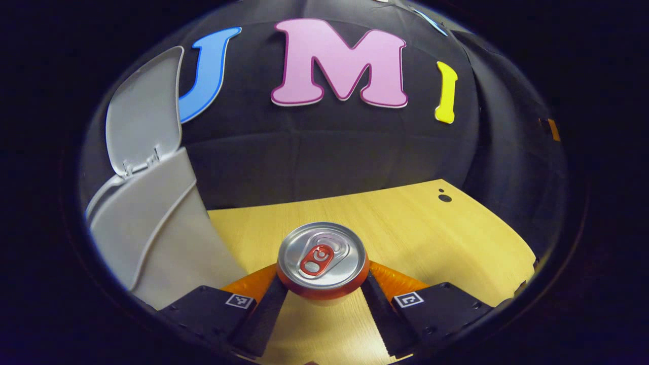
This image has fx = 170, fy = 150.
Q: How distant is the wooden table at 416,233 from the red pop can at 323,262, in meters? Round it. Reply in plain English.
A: It comes to 0.36 m.
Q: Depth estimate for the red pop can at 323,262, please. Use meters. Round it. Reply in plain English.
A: About 0.09 m.
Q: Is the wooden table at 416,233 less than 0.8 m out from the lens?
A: yes
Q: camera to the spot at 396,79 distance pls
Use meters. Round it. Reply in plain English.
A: Maybe 0.31 m.
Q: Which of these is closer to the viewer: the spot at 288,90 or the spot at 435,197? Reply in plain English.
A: The spot at 288,90 is closer.
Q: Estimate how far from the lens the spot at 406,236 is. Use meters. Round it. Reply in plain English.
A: The spot at 406,236 sits about 0.35 m away.
